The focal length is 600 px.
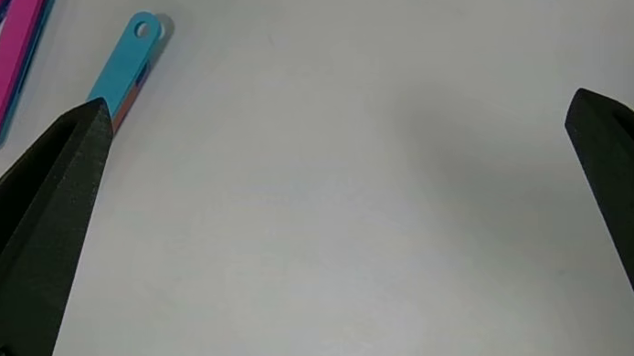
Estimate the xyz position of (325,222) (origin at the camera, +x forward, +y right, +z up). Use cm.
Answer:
(28.1, 0.4, -2.0)

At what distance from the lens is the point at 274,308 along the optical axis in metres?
0.284

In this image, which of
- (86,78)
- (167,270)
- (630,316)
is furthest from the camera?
(86,78)

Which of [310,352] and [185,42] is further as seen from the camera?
[185,42]

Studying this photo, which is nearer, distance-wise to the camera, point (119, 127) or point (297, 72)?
point (297, 72)

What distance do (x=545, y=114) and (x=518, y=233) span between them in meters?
0.052

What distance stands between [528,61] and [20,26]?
27.7 centimetres

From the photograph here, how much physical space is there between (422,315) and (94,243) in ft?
0.573

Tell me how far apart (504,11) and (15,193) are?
23.3 centimetres

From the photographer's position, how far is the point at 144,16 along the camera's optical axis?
309mm

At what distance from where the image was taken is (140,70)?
31.0cm

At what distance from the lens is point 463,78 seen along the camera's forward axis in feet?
0.887

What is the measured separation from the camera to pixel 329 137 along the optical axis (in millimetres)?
285

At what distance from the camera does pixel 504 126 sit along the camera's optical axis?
0.263 m

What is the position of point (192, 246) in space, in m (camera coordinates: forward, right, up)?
(0.300, -0.063, -0.034)

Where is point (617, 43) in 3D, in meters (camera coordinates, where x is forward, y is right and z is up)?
(0.254, 0.127, 0.058)

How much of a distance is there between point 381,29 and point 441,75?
0.037m

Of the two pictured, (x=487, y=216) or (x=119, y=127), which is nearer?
(x=487, y=216)

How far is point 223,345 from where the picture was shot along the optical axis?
0.289 meters

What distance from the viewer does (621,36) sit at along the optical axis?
0.254m

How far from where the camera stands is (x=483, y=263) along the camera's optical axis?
0.259 metres

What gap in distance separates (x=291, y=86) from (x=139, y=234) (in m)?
0.111

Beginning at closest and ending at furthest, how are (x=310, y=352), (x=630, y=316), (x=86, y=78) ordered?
(x=630, y=316), (x=310, y=352), (x=86, y=78)
